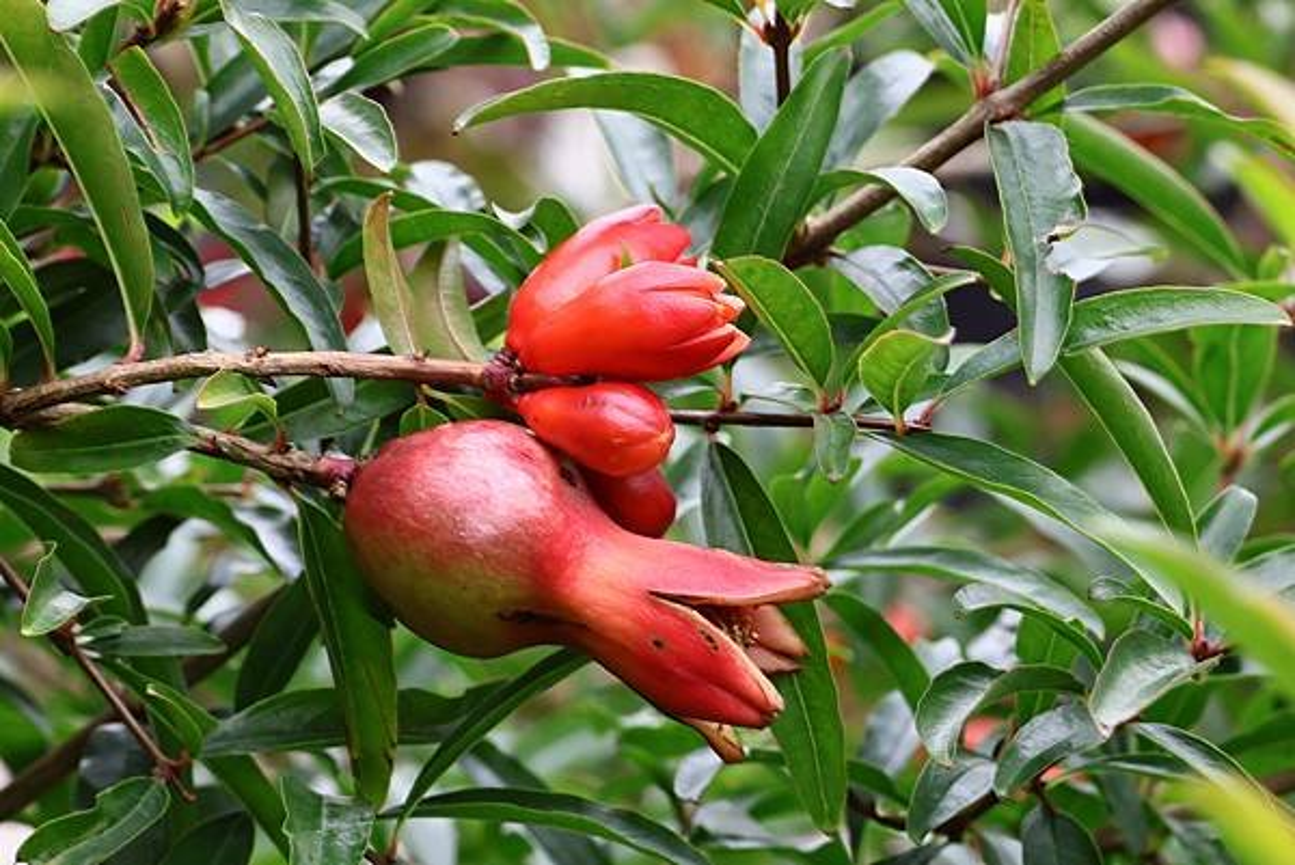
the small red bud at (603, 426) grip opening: 1.2 cm
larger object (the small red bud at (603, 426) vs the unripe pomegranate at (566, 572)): the unripe pomegranate
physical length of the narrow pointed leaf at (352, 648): 4.6 cm
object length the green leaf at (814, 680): 6.2 cm
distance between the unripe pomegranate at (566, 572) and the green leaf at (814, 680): 6.1 cm
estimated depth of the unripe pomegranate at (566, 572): 41.4 cm
